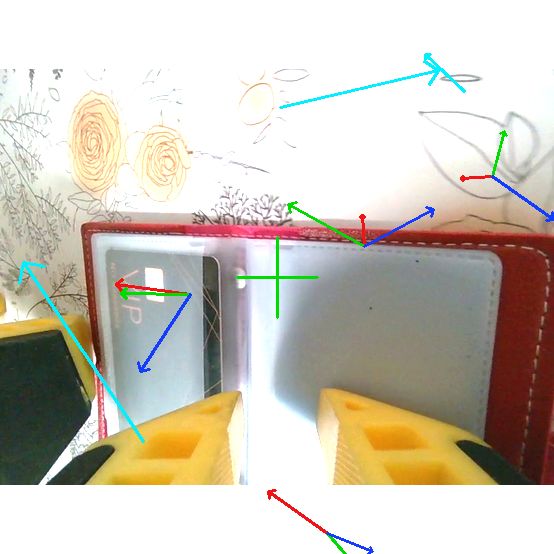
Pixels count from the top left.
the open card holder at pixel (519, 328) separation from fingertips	60 mm.
